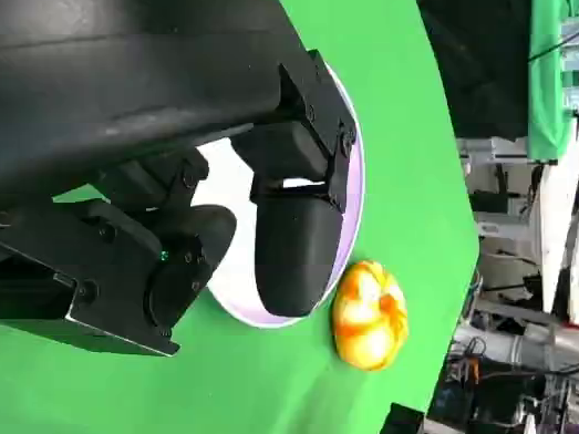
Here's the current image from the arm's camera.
### From the camera, how far is the spot at 507,27? Answer in m.
Around 0.810 metres.

### how far past the spot at 296,364 is the spot at 525,321, depth-wise
Answer in m.
Around 2.627 metres.

### What's the depth of the spot at 543,114 in this frame? Answer in m.
Around 0.899 metres.

